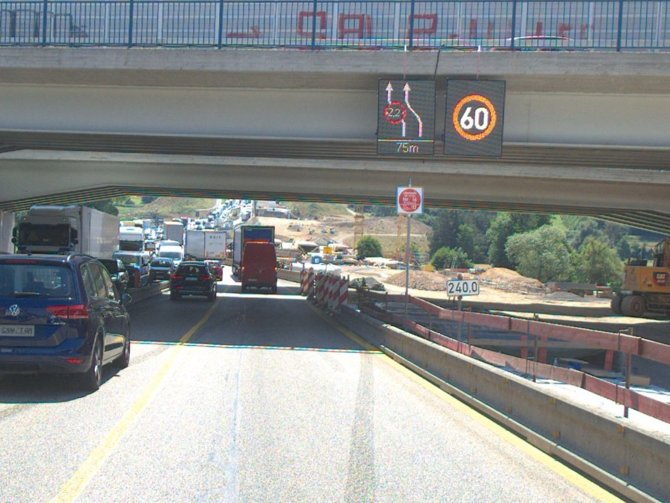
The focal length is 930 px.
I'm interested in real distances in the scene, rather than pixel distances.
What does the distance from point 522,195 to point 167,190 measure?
22.2 metres

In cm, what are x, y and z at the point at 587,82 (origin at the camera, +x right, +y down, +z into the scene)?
(583, -372, 2214)

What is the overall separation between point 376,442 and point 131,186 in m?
48.9

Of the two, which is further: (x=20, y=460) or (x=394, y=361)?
(x=394, y=361)

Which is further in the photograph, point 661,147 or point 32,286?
point 661,147

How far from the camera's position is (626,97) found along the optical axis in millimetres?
22792

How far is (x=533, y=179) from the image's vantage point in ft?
171

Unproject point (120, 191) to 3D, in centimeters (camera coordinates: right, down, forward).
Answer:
(-1390, -374, 5981)

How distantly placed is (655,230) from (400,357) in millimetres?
48130

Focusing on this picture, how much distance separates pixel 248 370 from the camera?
47.1 feet

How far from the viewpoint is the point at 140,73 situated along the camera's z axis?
23.4m

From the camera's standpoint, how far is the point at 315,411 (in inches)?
410

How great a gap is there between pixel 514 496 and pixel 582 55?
16359 mm

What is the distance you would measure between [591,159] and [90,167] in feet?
119

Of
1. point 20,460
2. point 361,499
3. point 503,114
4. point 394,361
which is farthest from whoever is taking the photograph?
point 503,114

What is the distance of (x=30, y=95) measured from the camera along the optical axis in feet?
81.9

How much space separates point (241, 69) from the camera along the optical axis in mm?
22520

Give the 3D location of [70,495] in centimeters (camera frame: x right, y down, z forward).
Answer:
(-181, 159, 626)

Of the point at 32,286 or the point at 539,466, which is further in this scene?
the point at 32,286

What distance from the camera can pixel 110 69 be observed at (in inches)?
906

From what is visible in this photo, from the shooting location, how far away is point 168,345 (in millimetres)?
18517

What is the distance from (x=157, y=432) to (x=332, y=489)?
278 centimetres

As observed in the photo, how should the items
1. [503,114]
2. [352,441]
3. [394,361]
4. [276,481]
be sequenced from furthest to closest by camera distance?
[503,114] > [394,361] > [352,441] > [276,481]
